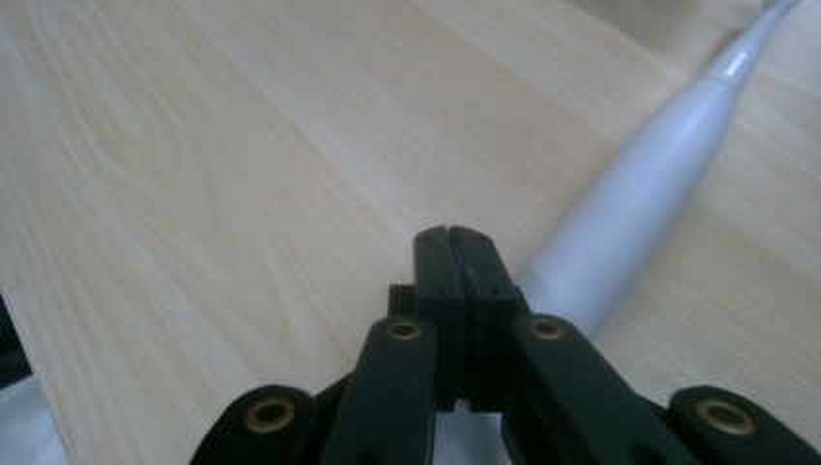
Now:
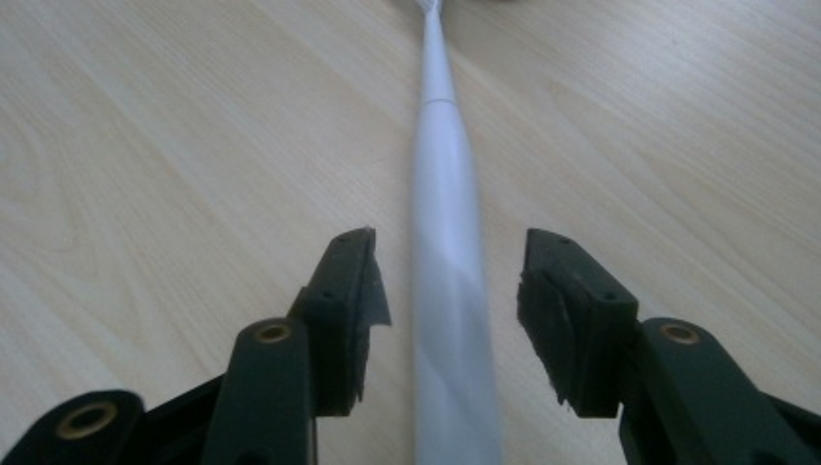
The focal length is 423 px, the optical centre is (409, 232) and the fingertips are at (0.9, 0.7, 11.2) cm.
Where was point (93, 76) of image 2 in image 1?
[235, 58]
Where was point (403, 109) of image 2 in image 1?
[574, 96]
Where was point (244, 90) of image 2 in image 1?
[392, 71]
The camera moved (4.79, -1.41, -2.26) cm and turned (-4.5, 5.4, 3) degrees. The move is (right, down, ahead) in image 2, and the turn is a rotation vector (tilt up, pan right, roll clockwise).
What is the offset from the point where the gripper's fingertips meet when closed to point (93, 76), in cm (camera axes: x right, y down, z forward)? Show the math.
Match in image 1: (235, 58)
Lens distortion: small
Without the rotation = (235, 58) rotated by (4.5, -5.4, -3) degrees = (168, 20)
Parallax in x = 168 − 93 = 75 px
Pixels from centre = 168 − 409 = -241 px
Depth = (focal length × move right − pixels from centre × move ahead) ÷ parallax = (423 × 4.79 − (-241) × (-2.26)) ÷ 75 = (2026.17 − 544.66) ÷ 75 = 1481.51 ÷ 75 = 19.8 cm
Right of the camera ≈ -15.0 cm
Down from the camera ≈ -7.4 cm
Offset = (right, down, depth) − fingertips = (-15.0, -7.4, 19.8) − (0.9, 0.7, 11.2) = (-15.9, -8.1, 8.6) cm
Would the fingertips close on that exact spot? no
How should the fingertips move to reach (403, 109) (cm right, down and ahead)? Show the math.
Match in image 1: (574, 96)
Lens distortion: small
Without the rotation = (574, 96) rotated by (4.5, -5.4, -3) degrees = (526, 56)
Parallax in x = 526 − 403 = 123 px
Pixels from centre = 526 − 409 = 117 px
Depth = (focal length × move right − pixels from centre × move ahead) ÷ parallax = (423 × 4.79 − 117 × (-2.26)) ÷ 123 = (2026.17 − (-264.42)) ÷ 123 = 2290.59 ÷ 123 = 18.6 cm
Right of the camera = (x − centre x) × depth ÷ focal length = (403 − 409) × 18.6 ÷ 423 = -0.3 cm
Down from the camera = (y − centre y) × depth ÷ focal length = (109 − 232) × 18.6 ÷ 423 = -5.4 cm
Offset = (right, down, depth) − fingertips = (-0.3, -5.4, 18.6) − (0.9, 0.7, 11.2) = (-1.2, -6.1, 7.4) cm
Would the fingertips close on that exact spot? no
